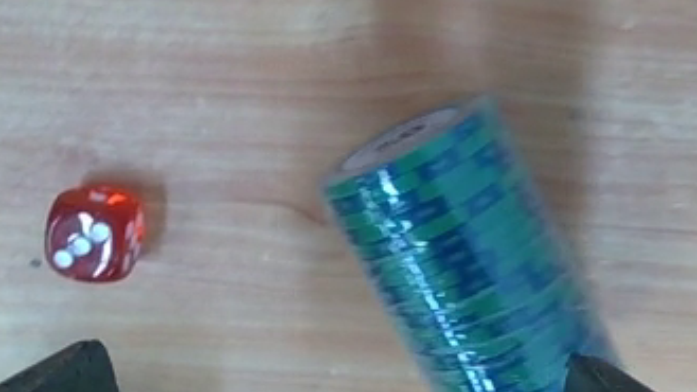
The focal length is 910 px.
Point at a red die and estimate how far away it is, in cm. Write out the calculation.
Position in the image: (90, 240)
Edges: (45, 233), (143, 233)
Size in pixels = 143 − 45 = 98 px
Real size ≈ 2.1 cm
Depth = focal length × real size ÷ size in pixels = 910 × 2.1 ÷ 98 = 19.5 cm
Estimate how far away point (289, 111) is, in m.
0.203
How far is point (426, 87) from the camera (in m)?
0.200
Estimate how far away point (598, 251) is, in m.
0.209
